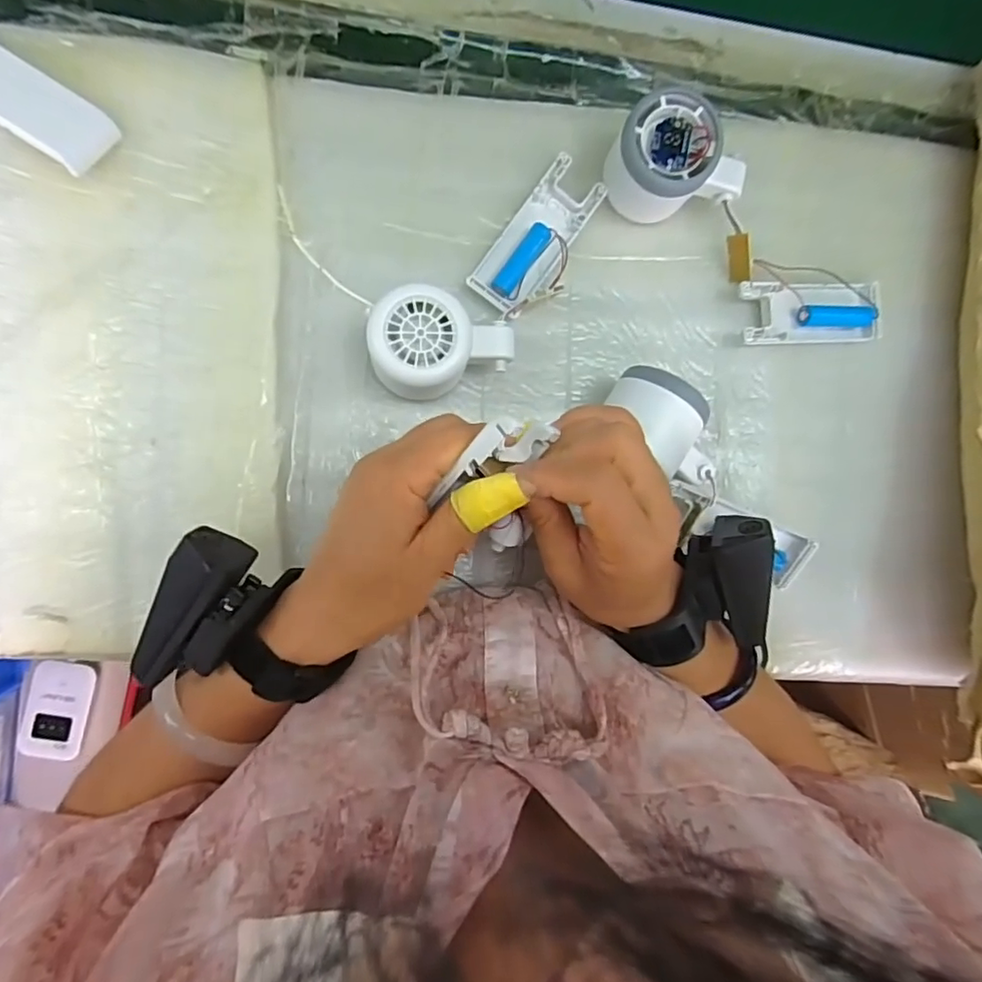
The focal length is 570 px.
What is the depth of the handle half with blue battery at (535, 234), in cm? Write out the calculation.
Edge pixels: (601, 181), (503, 314)
Real size ≈ 10.5 cm
Size in pixels = sqrt((601 - 503)^2 + (314 - 181)^2) = 165 px
Distance = focal length * real size / size in pixels = 570 * 10.5 / 165 = 36.3 cm
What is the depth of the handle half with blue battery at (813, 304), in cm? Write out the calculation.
Edge pixels: (739, 297), (878, 297)
Real size ≈ 9.4 cm
Size in pixels = 878 - 739 = 139 px
Distance = focal length * real size / size in pixels = 570 * 9.4 / 139 = 38.5 cm
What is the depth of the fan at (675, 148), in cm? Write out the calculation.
Edge pixels: (603, 167), (746, 167)
Real size ≈ 8.9 cm
Size in pixels = 746 - 603 = 143 px
Distance = focal length * real size / size in pixels = 570 * 8.9 / 143 = 35.5 cm
